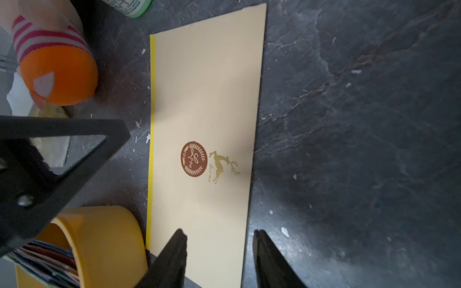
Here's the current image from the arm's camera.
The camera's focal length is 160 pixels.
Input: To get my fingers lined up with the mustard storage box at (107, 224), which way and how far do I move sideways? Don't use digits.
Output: left: twelve centimetres
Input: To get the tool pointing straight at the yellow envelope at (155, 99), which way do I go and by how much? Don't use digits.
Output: left: seven centimetres and up: five centimetres
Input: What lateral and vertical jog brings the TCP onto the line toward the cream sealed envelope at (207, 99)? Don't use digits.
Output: left: one centimetre and up: six centimetres
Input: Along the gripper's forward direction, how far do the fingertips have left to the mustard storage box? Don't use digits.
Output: five centimetres
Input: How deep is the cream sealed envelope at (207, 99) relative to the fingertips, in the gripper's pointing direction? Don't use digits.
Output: eight centimetres
